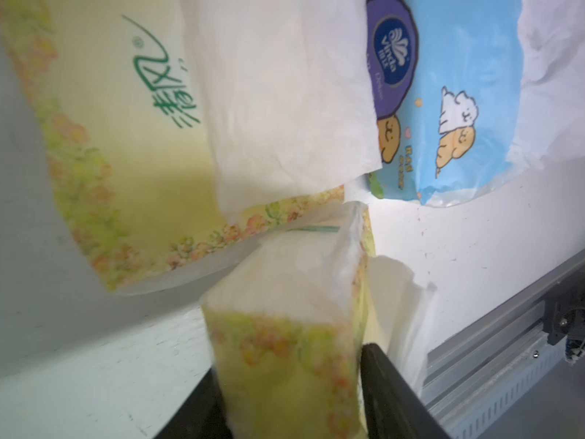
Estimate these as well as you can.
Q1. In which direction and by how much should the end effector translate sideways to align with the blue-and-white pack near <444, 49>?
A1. right: 2.3 inches

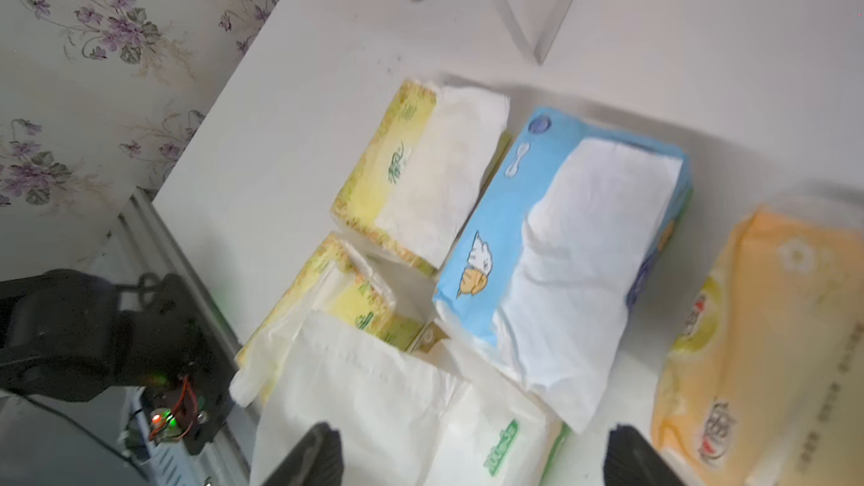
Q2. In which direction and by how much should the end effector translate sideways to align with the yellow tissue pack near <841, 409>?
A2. right: 6.0 inches

